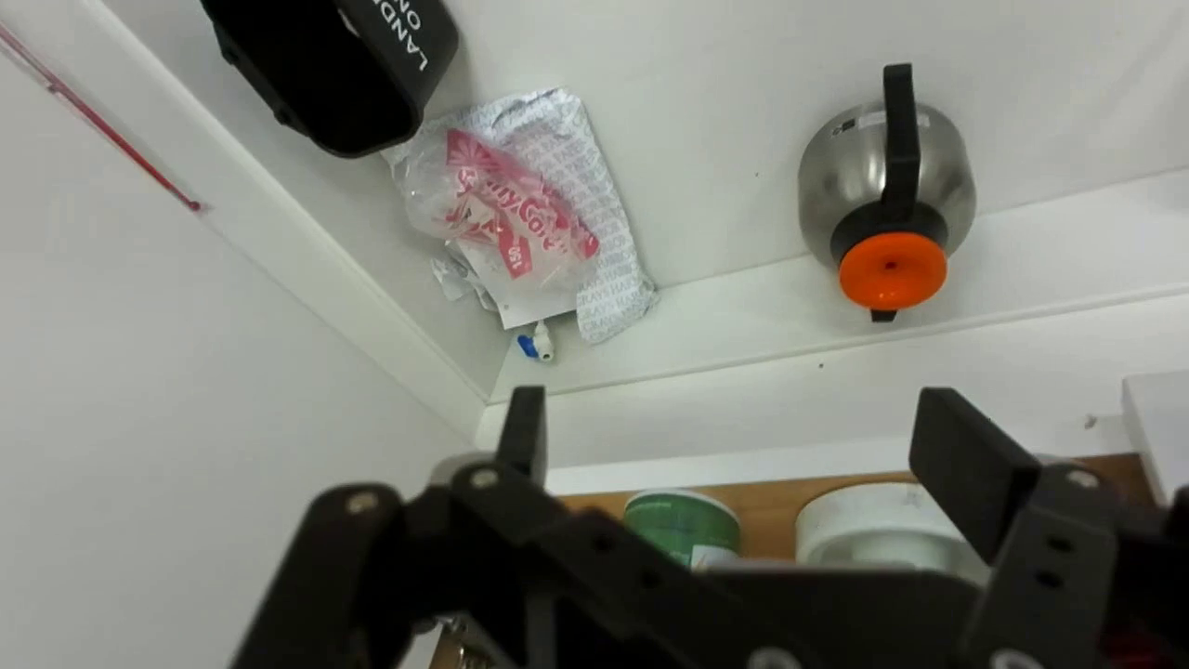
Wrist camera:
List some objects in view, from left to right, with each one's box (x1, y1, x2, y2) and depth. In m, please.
clear plastic bag: [400, 128, 599, 292], 0.699 m
green can: [624, 490, 740, 570], 0.356 m
white container: [796, 483, 988, 583], 0.306 m

